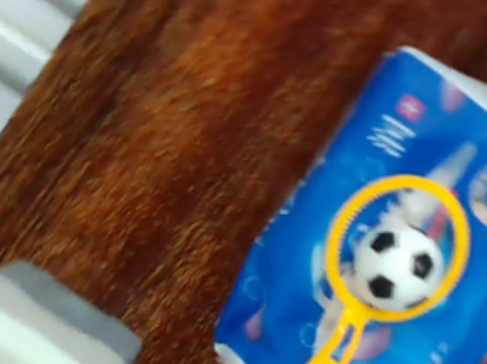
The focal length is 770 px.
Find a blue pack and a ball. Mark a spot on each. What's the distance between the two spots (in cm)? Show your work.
Blue pack: at (436, 128), depth ≈ 29.8 cm
Ball: at (399, 266), depth ≈ 29.0 cm
Offset in the image plane ≈ 5.5 cm
Depth offset = 29.8 − 29.0 = 0.8 cm
Total distance = √(offset in the image plane² + depth offset²) = √(5.5² + 0.8²) = 5.6 cm
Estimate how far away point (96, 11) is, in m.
0.339
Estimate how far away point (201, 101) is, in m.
0.342
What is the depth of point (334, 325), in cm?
30.7
